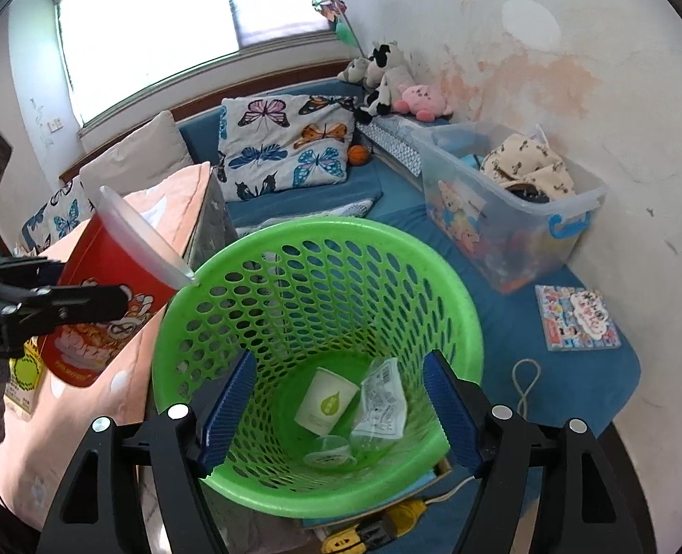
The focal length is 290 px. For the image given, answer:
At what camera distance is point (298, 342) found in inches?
15.81

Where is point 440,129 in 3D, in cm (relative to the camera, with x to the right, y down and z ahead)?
(26.5, -39.4, 66.2)

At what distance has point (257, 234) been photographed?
293 mm

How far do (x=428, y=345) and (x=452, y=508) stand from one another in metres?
0.276

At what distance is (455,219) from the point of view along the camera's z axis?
62.9cm

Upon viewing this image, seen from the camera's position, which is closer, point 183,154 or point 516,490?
point 516,490

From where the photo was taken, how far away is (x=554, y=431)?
2.47 inches

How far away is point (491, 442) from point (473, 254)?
0.604 meters

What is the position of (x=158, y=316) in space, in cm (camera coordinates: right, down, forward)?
(-18.0, 3.9, 24.2)

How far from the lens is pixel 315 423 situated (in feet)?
1.125

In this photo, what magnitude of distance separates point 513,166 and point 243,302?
55.3 centimetres

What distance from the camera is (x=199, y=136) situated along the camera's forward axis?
1.064 metres

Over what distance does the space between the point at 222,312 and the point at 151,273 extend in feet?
0.558

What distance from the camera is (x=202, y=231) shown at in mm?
379

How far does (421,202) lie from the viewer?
85.4 cm

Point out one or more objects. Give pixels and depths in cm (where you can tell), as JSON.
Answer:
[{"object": "small lid", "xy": [330, 459], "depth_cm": 30.9}, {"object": "clear storage bin", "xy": [515, 207]}, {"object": "green basket", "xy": [473, 333], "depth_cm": 18.6}, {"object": "clear wrapper", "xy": [382, 405]}, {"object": "white cup", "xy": [326, 401], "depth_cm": 34.7}]

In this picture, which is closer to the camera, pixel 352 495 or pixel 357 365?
pixel 352 495

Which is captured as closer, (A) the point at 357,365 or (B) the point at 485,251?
(A) the point at 357,365
